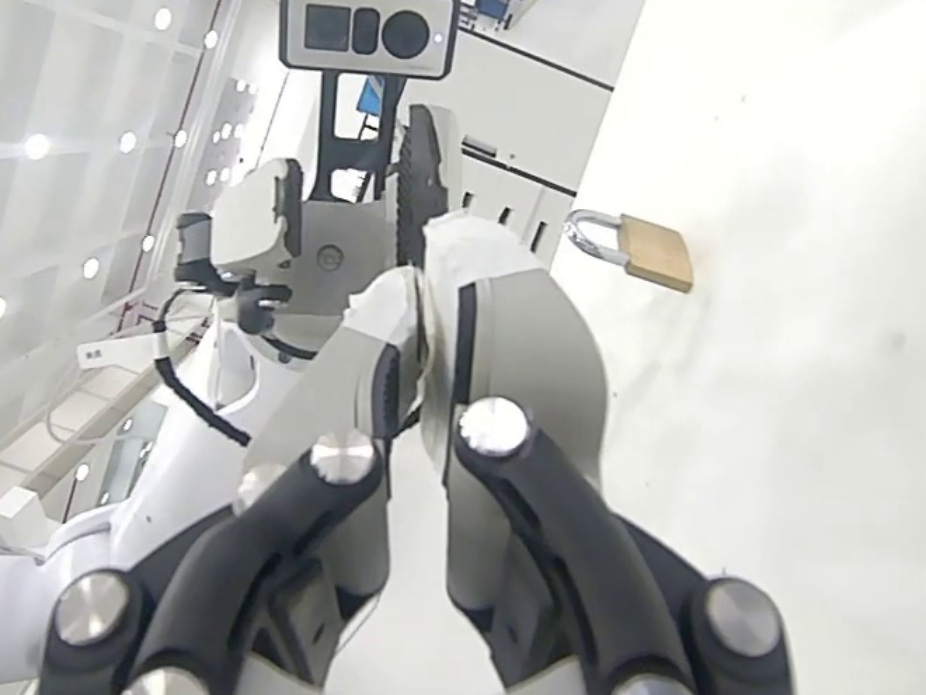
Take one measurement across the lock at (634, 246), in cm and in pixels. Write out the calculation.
True size ≈ 6.5 cm
Edges: (565, 222), (692, 267)
Size in pixels = √((692 - 565)² + (267 - 222)²) = 135 px
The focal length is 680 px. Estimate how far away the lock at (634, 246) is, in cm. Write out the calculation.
Distance from the camera = focal length × true size / size in pixels = 680 × 6.5 / 135 = 32.7 cm
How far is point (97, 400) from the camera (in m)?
6.138
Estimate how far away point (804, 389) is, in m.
0.221
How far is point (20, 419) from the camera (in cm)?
569.1
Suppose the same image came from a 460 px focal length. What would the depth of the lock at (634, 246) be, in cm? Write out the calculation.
Distance from the camera = focal length × true size / size in pixels = 460 × 6.5 / 135 = 22.1 cm
